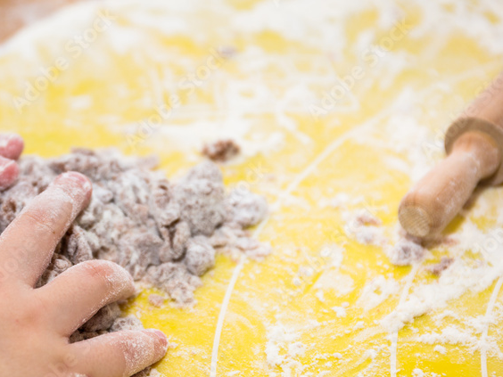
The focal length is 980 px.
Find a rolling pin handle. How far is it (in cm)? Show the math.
Position in the image: (449, 185)
Edges: (407, 232), (490, 138)
Apparent span = √((490 − 407)² + (232 − 138)²) = 125 px
Physical span ≈ 4.6 cm
Distance = focal length × physical span / apparent span = 980 × 4.6 / 125 = 36.1 cm
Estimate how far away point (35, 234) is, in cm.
32.2
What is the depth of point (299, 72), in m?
0.453
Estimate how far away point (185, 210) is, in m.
0.362
